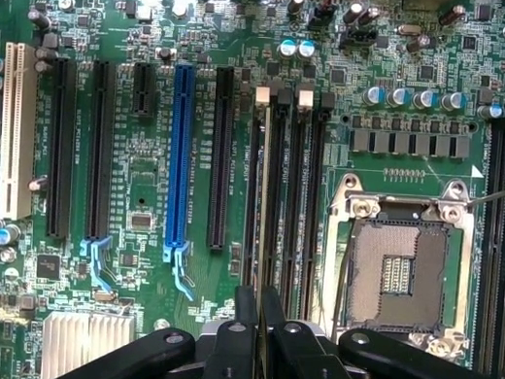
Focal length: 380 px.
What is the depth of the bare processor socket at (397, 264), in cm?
20.4
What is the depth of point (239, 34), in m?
0.20
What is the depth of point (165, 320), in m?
0.20
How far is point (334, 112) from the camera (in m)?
0.20
